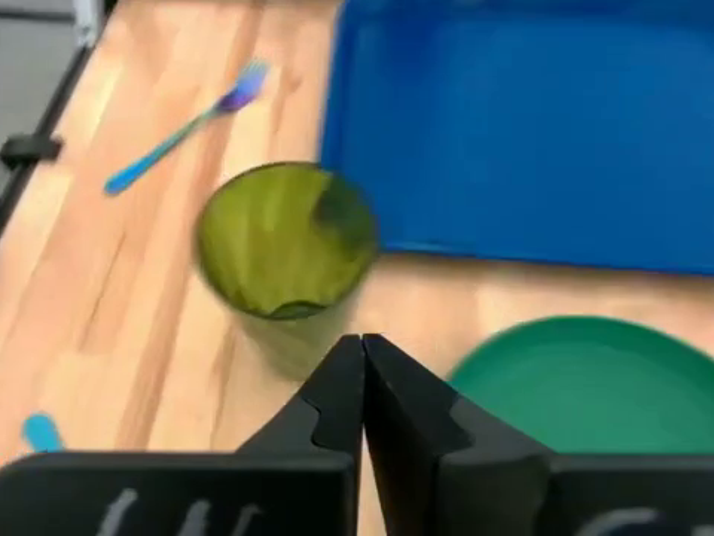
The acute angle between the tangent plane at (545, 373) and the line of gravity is 81°.
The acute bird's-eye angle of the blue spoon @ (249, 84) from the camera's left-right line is 54°.
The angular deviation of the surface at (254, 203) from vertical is 19°.
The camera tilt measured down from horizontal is 62°.
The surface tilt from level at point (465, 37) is 1°.
